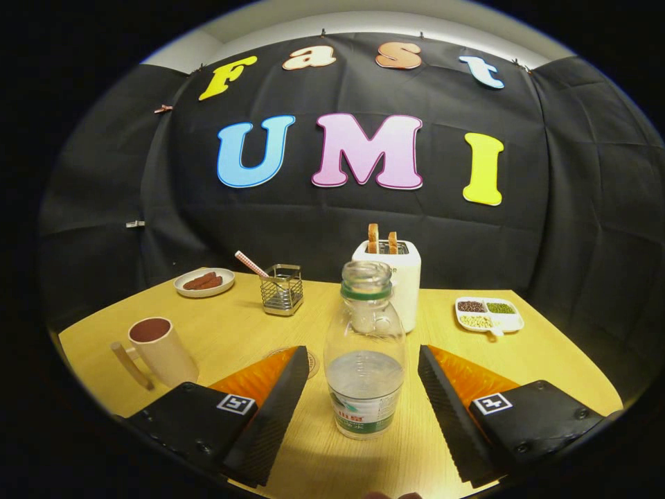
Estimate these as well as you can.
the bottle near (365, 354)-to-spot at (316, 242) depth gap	62 cm
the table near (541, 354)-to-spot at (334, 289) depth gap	39 cm
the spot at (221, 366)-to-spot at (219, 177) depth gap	50 cm
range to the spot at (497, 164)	57 cm
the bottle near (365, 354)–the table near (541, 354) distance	38 cm
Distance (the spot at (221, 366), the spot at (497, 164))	95 cm
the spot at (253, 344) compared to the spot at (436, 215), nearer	The spot at (253, 344)
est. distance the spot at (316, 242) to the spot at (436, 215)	39 cm
